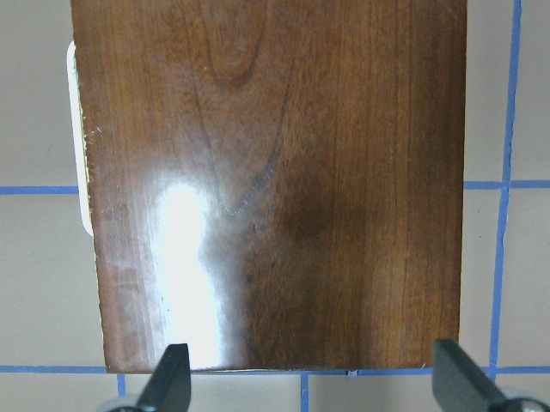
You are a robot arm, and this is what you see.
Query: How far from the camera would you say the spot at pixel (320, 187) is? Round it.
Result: 0.27 meters.
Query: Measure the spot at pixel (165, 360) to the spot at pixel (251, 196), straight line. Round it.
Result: 0.16 meters.
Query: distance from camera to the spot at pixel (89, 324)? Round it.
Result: 0.52 meters.
